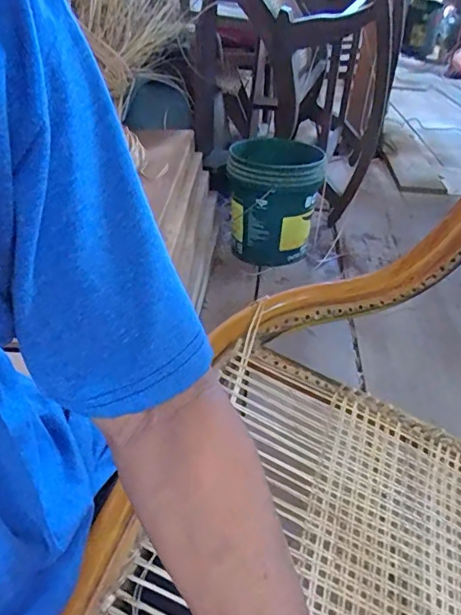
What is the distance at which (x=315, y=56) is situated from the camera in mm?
1803

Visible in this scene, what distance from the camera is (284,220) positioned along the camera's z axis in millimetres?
1455

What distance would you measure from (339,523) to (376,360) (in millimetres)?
869

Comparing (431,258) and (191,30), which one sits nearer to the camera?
(431,258)

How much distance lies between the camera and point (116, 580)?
0.357m

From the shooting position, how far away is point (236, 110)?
237.1 cm

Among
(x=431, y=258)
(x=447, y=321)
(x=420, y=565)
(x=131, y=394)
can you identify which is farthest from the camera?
(x=447, y=321)

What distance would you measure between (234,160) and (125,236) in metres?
1.281

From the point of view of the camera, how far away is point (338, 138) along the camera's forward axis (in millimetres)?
2201

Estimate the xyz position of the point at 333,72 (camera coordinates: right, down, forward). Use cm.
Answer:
(33.2, -75.8, 158.2)

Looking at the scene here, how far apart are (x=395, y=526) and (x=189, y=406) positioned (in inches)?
12.18

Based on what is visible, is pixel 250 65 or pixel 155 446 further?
pixel 250 65

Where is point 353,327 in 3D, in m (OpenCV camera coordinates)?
(0.331, 0.054, 1.314)

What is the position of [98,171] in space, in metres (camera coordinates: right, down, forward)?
(-0.062, -0.064, 0.231)

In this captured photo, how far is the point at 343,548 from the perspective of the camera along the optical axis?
44.3 cm

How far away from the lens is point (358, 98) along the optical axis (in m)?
2.050

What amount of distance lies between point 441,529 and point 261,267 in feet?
3.640

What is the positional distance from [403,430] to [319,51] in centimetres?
164.2

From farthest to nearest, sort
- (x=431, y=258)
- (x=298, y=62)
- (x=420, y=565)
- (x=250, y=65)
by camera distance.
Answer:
(x=250, y=65) → (x=298, y=62) → (x=431, y=258) → (x=420, y=565)

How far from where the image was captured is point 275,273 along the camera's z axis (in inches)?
60.24

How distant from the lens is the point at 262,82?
7.186ft

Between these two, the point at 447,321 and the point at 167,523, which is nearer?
the point at 167,523

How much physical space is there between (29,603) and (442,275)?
1.607 ft
